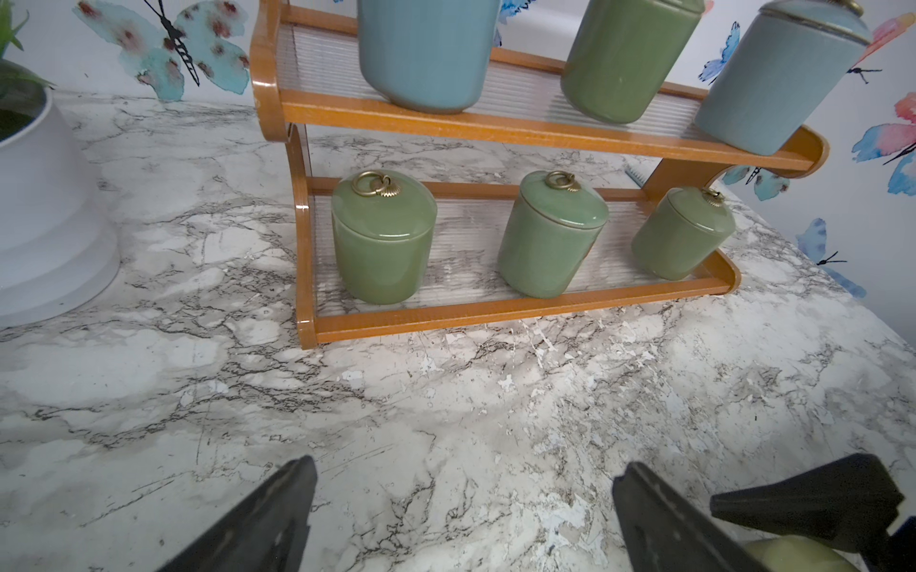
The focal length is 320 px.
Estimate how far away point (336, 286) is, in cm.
28.3
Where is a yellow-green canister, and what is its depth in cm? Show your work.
Pixel: (558, 217)
Opposite edges: (511, 213), (585, 255)
Size in pixels = √((585 − 511)² + (255 − 213)²) = 85 px
True size ≈ 7.3 cm
Distance from the camera = focal length × true size ÷ size in pixels = 320 × 7.3 ÷ 85 = 27.5 cm
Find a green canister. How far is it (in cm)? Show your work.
Pixel: (688, 225)
Opposite edges: (658, 206), (708, 256)
Size in pixels = √((708 − 658)² + (256 − 206)²) = 71 px
True size ≈ 7.2 cm
Distance from the camera = focal length × true size ÷ size in pixels = 320 × 7.2 ÷ 71 = 32.5 cm
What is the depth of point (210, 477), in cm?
19.3
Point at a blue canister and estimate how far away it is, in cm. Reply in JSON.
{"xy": [806, 40], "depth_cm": 23.9}
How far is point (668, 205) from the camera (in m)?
0.343
